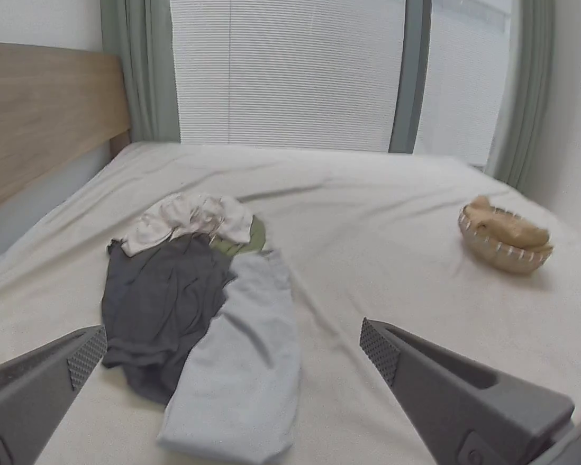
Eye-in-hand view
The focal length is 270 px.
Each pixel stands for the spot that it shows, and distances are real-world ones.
- How far does point column 337, row 122 sit from point column 319, row 142?
- 0.16m
- What's the depth of point column 394, row 131 in this frame?
- 1.66m
- Estimate the real-world distance between point column 407, row 292 and point column 394, row 131.
- 1.40m
- Judging from the image, how far is point column 447, row 176 from point column 207, row 32?
- 1.42m
- Quick one: depth of point column 447, row 176?
- 1.26m
- For my depth test, please say which of point column 407, row 292 and point column 337, row 122 is the farther object.
- point column 337, row 122
